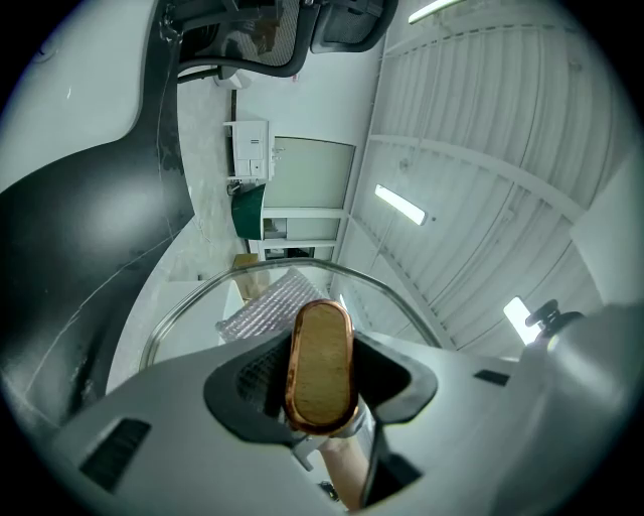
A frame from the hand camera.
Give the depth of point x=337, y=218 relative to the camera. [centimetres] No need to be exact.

about 404 cm

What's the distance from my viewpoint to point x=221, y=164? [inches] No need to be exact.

about 76 in

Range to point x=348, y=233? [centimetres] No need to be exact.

about 418 cm

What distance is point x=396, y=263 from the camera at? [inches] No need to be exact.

about 102 in

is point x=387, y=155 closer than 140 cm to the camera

no

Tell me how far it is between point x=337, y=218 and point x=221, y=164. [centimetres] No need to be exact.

about 294 cm

